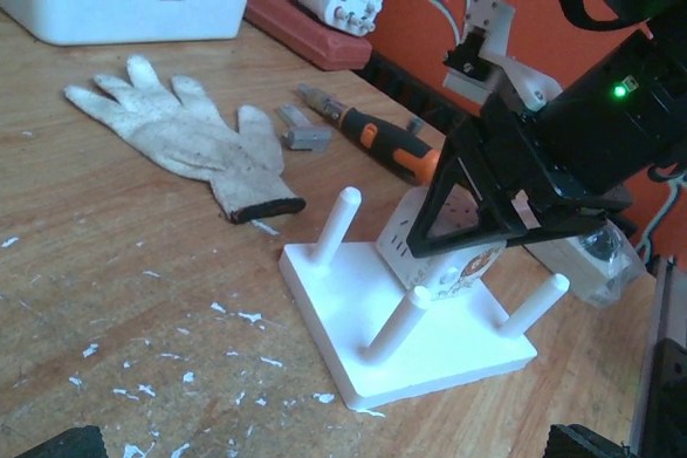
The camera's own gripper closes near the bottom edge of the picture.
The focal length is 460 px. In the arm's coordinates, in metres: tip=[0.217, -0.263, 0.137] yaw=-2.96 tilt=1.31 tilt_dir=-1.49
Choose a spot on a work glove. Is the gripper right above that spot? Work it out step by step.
Work glove: pixel (178, 129)
Going straight down, the gripper lands: below the picture
Gap right in the picture: about -0.091 m
Gap up in the picture: about 0.319 m
Picture right, in the arm's axes = (cos(yaw), sin(yaw)) = (cos(-2.96), sin(-2.96)) = (-0.984, -0.181)
Picture up, in the arm's axes = (-sin(yaw), cos(yaw)) = (0.181, -0.984)
Move = gap right * picture right + gap up * picture up = -0.091 * (-0.984, -0.181) + 0.319 * (0.181, -0.984) = (0.147, -0.297) m
Target = tip + move = (0.217, -0.263) + (0.147, -0.297) = (0.364, -0.560) m
Length of the move = sqrt(0.147^2 + (-0.297)^2) = 0.331 m
Lined up (within 0.02 m)? 0.331 >= 0.02, so no
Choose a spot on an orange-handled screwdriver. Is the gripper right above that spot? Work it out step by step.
Orange-handled screwdriver: pixel (389, 143)
Going straight down, the gripper lands: below the picture
Gap right in the picture: about 0.101 m
Gap up in the picture: about 0.394 m
Picture right, in the arm's axes = (cos(yaw), sin(yaw)) = (cos(-2.96), sin(-2.96)) = (-0.984, -0.181)
Picture up, in the arm's axes = (-sin(yaw), cos(yaw)) = (0.181, -0.984)
Move = gap right * picture right + gap up * picture up = 0.101 * (-0.984, -0.181) + 0.394 * (0.181, -0.984) = (-0.028, -0.406) m
Target = tip + move = (0.217, -0.263) + (-0.028, -0.406) = (0.189, -0.669) m
Length of the move = sqrt((-0.028)^2 + (-0.406)^2) = 0.407 m
Lined up (within 0.02 m)? 0.407 >= 0.02, so no
